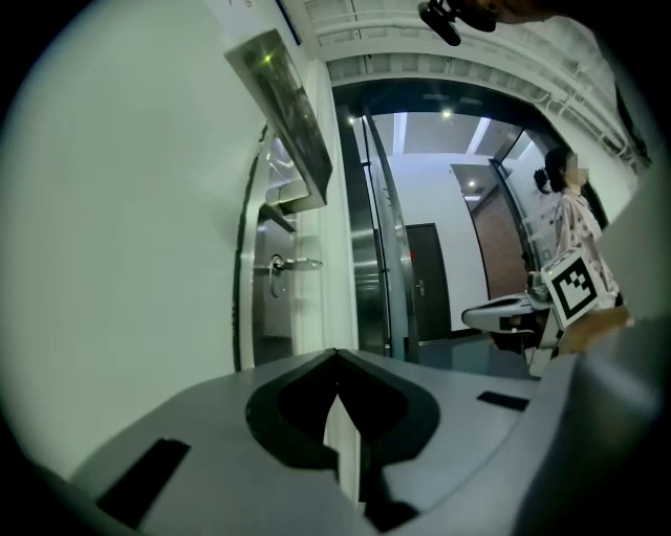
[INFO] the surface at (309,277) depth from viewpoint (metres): 0.18
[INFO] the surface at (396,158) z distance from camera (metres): 3.39
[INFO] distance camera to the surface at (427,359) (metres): 2.03
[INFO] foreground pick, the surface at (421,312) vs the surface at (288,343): surface at (288,343)
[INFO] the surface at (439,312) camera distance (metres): 2.65
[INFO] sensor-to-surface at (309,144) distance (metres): 0.08
